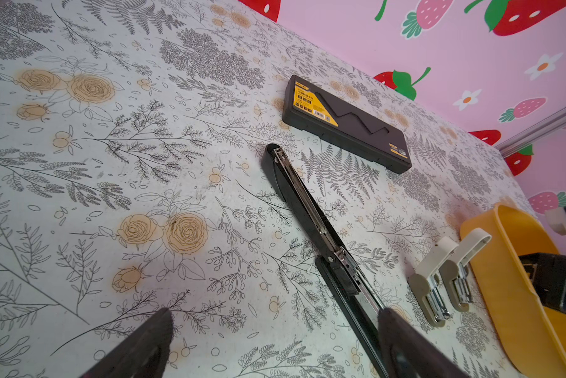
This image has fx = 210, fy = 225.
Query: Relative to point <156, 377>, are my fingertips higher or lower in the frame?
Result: Higher
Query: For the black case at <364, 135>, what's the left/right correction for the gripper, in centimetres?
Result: 15.4cm to the right
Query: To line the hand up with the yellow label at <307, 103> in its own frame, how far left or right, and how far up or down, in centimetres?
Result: 5.2cm to the right, 6.3cm up
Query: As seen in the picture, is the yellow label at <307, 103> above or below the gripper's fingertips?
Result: Above
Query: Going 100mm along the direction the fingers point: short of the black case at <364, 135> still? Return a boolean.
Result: True
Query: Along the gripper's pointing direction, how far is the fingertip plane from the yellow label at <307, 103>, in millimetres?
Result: 297mm
